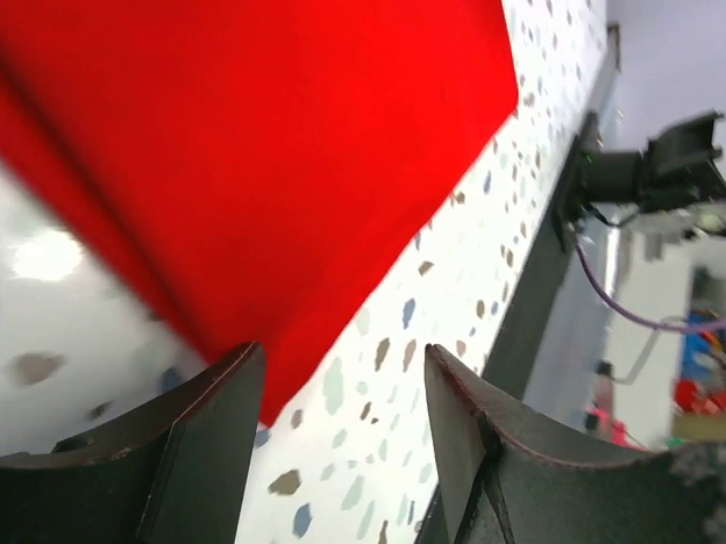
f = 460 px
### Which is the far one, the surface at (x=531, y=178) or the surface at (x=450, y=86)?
surface at (x=531, y=178)

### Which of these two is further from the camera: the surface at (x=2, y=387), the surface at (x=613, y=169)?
surface at (x=613, y=169)

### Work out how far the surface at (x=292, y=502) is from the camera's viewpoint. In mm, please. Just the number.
201

